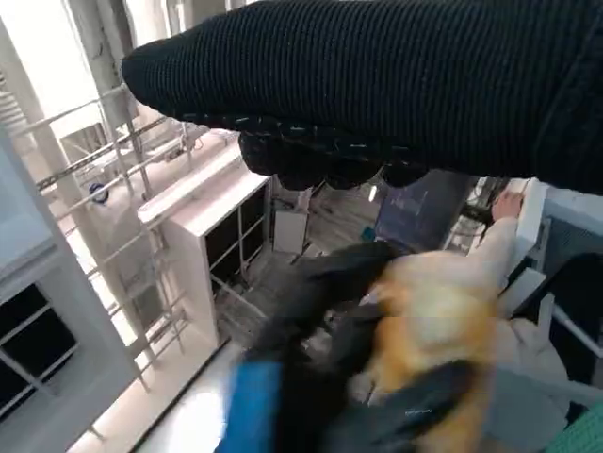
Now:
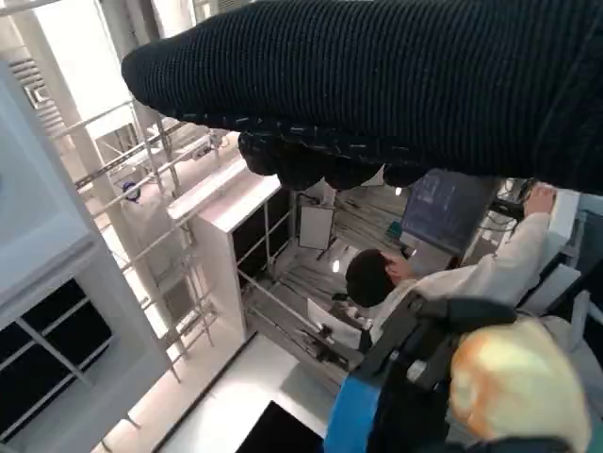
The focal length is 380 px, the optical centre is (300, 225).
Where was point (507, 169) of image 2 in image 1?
on the gripper
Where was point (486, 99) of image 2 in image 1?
on the gripper
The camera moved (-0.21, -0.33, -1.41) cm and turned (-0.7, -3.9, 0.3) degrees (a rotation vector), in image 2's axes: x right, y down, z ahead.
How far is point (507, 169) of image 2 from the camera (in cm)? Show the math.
In image 1: it moves with the camera, so can't triangulate
Estimated depth ≈ 6.7 cm
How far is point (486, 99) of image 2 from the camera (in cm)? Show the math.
In image 1: it moves with the camera, so can't triangulate
Estimated depth ≈ 6.3 cm
